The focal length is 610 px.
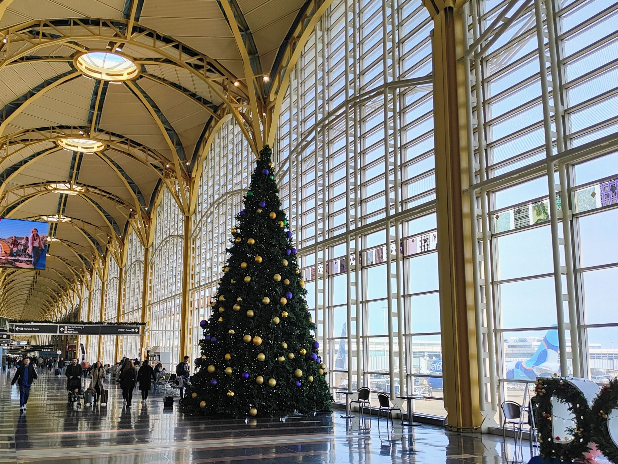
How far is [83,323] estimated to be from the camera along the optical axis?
43377 mm

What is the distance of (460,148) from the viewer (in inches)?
574

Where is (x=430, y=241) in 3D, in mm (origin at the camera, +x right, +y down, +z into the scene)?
(3297, 256, 16585)

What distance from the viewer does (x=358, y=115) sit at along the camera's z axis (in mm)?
20341

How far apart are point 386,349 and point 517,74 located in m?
8.81

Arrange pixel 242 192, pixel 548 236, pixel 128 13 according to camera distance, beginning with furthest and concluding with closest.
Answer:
pixel 242 192
pixel 128 13
pixel 548 236

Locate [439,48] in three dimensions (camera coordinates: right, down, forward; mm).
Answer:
(3289, -4628, 15358)

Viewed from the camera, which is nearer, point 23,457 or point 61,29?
point 23,457

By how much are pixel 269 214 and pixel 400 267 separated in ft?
13.3

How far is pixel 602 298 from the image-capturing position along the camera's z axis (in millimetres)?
11234

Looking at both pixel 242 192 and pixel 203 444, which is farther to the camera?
pixel 242 192

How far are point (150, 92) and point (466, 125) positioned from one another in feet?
71.7

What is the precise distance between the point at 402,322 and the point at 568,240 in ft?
20.8

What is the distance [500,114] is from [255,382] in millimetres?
9112

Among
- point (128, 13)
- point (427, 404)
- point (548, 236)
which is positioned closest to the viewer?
point (548, 236)

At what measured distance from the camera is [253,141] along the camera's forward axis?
2737 centimetres

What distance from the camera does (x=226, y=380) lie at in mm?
16062

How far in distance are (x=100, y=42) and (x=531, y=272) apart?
885 inches

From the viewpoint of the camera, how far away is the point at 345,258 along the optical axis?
68.9 feet

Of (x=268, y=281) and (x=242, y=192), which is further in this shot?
(x=242, y=192)

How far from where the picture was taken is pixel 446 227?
48.2 feet

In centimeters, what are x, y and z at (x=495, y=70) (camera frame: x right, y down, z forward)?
(447, -388, 1463)

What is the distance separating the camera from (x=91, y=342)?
2907 inches
